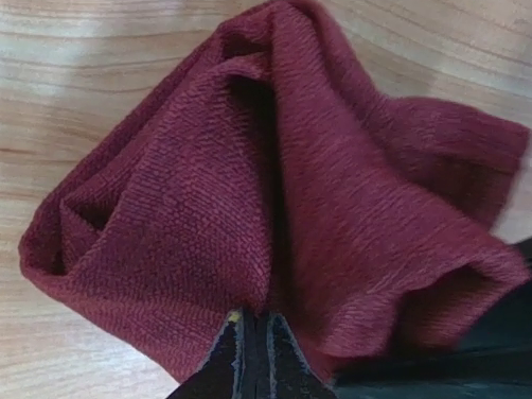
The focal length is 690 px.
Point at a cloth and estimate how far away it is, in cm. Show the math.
Pixel: (289, 192)
Edge pixels: (132, 111), (466, 328)
Span in pixels = sqrt((466 - 132)^2 + (328 - 111)^2) = 398 px
True span: about 8.3 cm
Depth = focal length * true span / span in pixels = 690 * 8.3 / 398 = 14.4 cm
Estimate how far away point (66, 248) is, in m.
0.146
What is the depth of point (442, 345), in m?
0.140
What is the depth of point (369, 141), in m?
0.138
